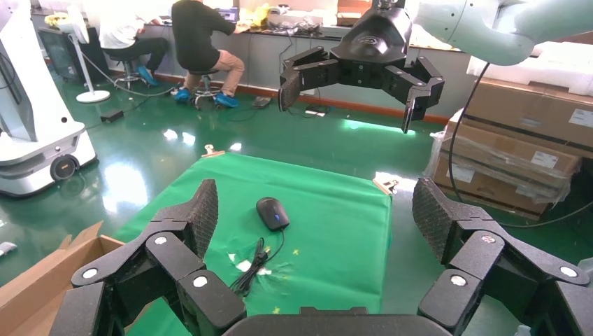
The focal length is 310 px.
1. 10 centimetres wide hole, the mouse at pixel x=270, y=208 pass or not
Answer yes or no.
Yes
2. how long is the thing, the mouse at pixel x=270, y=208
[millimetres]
I'd guess 87 millimetres.
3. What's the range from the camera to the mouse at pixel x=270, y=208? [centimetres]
72.2 centimetres.
